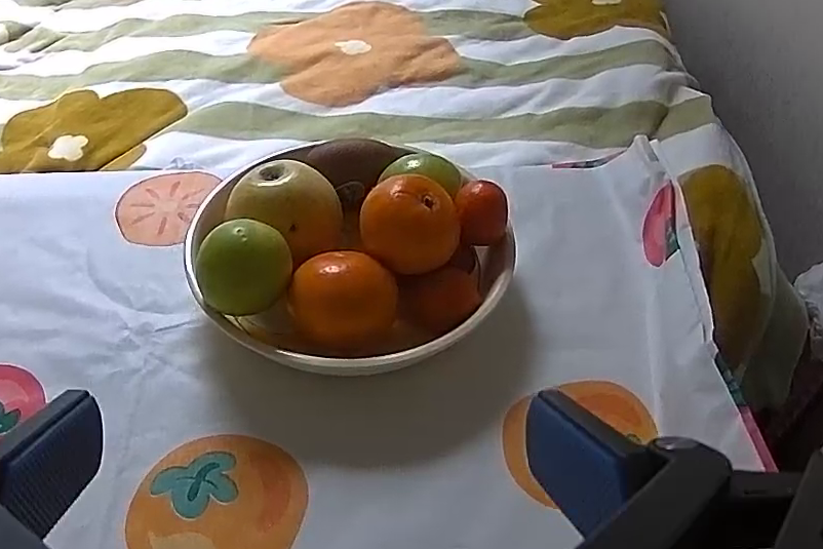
Q: Which is nearer in depth, the kiwi located at (352, 161) or the green apple located at (244, 263)?
A: The green apple.
Q: Check whether the width of the green apple located at (244, 263) is under 2 cm.
A: No.
Q: What's the distance between the kiwi located at (352, 161) and the tangerine located at (409, 217) (centimeters)?
A: Approx. 9.9 cm.
